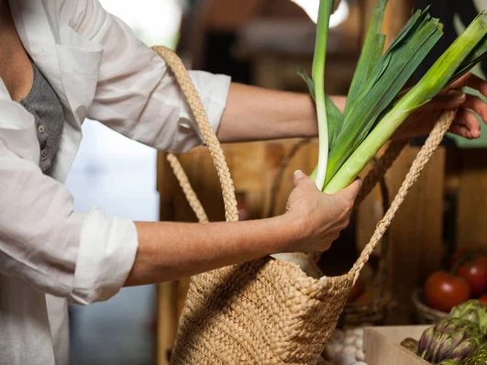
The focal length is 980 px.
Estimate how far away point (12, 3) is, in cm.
129.4
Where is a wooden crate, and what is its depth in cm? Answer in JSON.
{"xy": [256, 192], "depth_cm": 180.2}
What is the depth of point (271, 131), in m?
1.486
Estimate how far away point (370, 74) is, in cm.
135.5
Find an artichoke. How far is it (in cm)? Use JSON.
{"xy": [477, 316], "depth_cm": 144.3}
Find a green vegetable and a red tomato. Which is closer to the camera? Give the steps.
Green vegetable: pixel (413, 101), depth ≈ 131.0 cm
Red tomato: pixel (446, 291), depth ≈ 172.8 cm
Compare the depths: 131.0 < 172.8
Closer: green vegetable
